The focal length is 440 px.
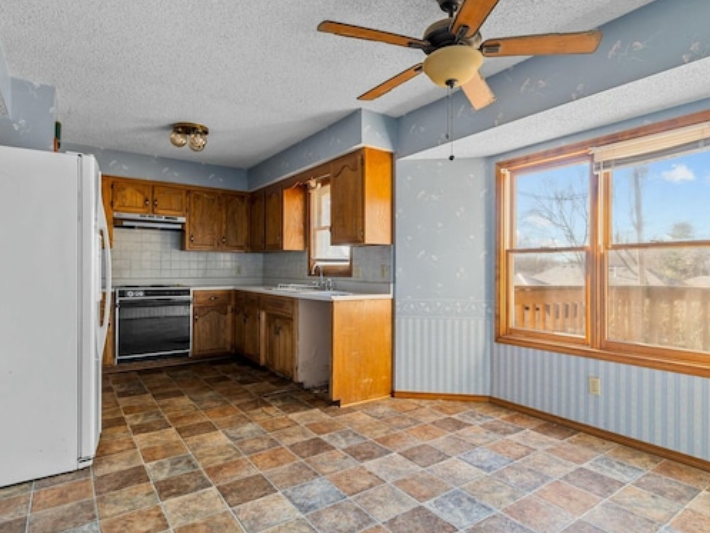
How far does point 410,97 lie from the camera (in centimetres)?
336

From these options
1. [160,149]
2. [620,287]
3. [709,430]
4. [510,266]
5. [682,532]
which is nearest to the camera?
[682,532]

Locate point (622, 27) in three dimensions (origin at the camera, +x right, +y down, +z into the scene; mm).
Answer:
(1394, -1244, 2225)

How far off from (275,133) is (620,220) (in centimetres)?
311

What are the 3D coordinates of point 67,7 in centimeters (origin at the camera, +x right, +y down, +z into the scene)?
(-142, -128, 224)

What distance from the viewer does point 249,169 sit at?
5.91 meters

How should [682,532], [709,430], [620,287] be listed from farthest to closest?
[620,287] > [709,430] > [682,532]

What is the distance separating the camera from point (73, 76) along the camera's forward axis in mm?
3039

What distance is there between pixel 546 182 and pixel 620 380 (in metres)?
1.52

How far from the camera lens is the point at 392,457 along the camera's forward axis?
2606mm

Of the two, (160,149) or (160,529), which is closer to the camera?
(160,529)

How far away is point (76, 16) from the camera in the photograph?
2.32 m

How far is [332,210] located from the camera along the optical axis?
4.16 metres

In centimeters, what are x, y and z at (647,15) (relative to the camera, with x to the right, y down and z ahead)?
(146, -125, 212)

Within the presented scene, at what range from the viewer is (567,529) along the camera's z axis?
1876 millimetres

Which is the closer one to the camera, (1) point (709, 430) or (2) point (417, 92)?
(1) point (709, 430)

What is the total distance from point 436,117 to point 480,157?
1.71 feet

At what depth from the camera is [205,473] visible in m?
2.45

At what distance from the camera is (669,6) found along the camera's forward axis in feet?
6.68

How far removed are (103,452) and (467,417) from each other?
7.96ft

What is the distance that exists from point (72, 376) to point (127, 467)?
0.60 metres

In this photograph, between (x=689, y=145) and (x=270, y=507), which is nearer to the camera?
(x=270, y=507)

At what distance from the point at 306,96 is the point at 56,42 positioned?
154cm
